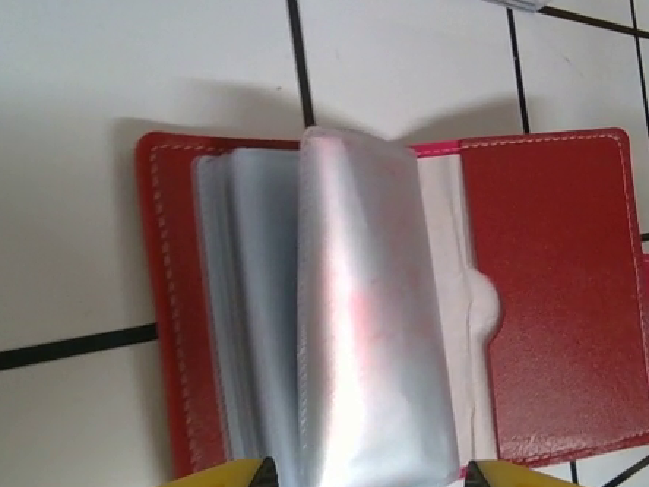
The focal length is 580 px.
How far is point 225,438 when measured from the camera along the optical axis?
5.32 inches

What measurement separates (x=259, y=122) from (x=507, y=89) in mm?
108

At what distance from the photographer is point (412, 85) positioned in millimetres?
189

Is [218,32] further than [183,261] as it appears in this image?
Yes

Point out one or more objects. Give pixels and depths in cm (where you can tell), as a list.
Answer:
- open card holder [402,338]: 14.9 cm
- clear sleeves [373,360]

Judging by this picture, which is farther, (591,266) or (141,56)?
(591,266)

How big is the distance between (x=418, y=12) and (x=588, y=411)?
5.63 inches

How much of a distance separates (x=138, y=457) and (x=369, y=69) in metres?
0.126

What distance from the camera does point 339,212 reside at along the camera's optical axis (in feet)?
0.472

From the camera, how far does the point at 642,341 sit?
183 mm

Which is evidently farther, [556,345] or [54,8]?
[556,345]

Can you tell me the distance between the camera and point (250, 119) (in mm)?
155

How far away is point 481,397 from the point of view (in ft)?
0.573

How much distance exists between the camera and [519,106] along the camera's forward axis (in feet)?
0.721

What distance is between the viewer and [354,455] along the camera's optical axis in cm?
13.7

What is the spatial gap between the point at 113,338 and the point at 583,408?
0.471 feet

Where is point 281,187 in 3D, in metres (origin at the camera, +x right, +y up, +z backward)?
(-0.011, 0.014, -0.148)

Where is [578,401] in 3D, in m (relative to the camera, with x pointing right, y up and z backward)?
(0.082, -0.051, -0.179)
